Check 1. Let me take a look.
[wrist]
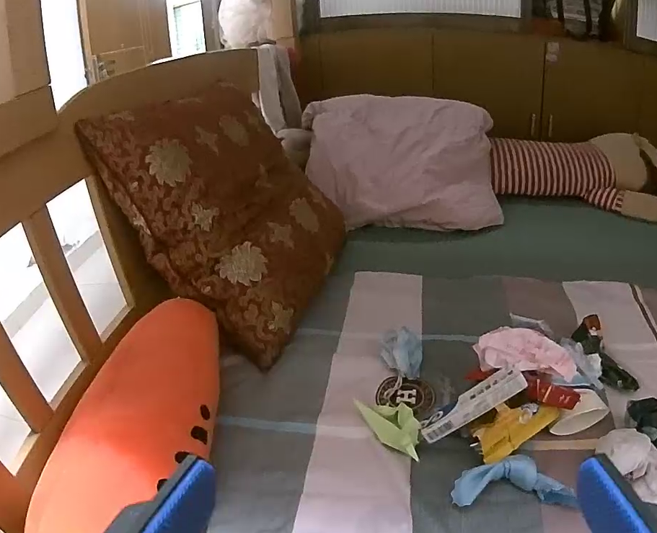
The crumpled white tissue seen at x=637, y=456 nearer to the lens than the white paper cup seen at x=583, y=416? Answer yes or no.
yes
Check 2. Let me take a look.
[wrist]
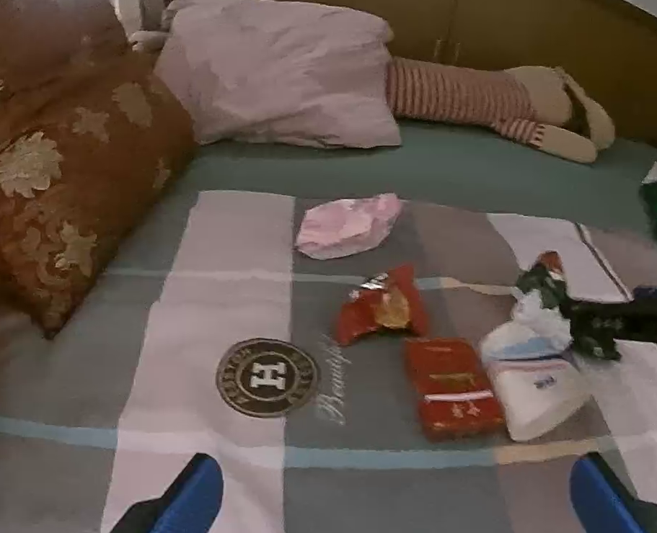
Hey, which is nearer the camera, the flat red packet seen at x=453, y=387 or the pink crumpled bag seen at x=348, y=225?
the flat red packet
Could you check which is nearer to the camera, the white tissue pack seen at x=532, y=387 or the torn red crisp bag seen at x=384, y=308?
the white tissue pack
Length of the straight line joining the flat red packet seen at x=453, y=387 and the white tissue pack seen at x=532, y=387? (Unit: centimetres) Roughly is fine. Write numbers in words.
six centimetres
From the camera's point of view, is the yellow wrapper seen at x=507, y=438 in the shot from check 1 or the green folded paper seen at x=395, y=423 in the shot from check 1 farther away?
the green folded paper
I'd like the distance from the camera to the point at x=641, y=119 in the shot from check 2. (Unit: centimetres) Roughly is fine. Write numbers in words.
one hundred thirty-one centimetres
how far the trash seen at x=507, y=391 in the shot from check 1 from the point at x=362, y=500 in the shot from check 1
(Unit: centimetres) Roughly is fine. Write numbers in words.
twenty-one centimetres
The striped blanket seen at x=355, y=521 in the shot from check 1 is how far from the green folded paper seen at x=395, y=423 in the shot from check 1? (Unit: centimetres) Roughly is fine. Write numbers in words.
fourteen centimetres
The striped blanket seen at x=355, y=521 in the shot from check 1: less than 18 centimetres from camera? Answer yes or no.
no
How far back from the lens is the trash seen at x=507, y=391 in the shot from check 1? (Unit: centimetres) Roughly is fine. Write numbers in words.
forty-six centimetres
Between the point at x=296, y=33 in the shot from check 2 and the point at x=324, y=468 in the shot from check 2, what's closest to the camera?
the point at x=324, y=468 in the shot from check 2
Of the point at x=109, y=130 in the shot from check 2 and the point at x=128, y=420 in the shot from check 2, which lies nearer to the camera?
the point at x=128, y=420 in the shot from check 2
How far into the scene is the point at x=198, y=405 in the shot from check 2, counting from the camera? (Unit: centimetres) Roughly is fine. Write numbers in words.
thirty-one centimetres
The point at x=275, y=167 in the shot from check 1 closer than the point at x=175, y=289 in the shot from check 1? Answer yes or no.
no
